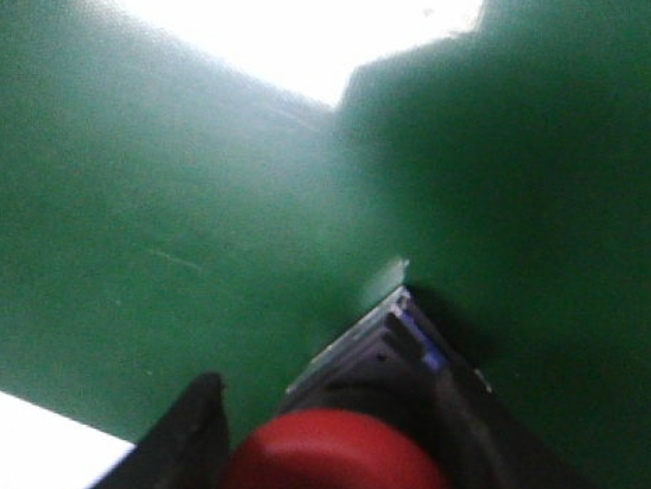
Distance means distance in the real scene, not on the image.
What's the length of the vector from the spot at (x=231, y=222) to the spot at (x=375, y=180)?
Answer:
Approx. 3.7 cm
From the camera, how far is the spot at (x=231, y=222)?
Answer:
Approx. 17.1 cm
What distance is the spot at (x=584, y=397) from the camera at?
Answer:
Approx. 16.7 cm
distance the spot at (x=204, y=275) and the spot at (x=211, y=137)
Answer:
Approx. 3.5 cm
Say the depth of the spot at (x=375, y=180).
Answer:
Approx. 16.4 cm
What's the length of the vector from the spot at (x=479, y=256) to the spot at (x=46, y=76)?
Answer:
Approx. 11.5 cm
Distance of the spot at (x=479, y=256) from camera < 40 cm? (yes/no)
Answer:
Yes
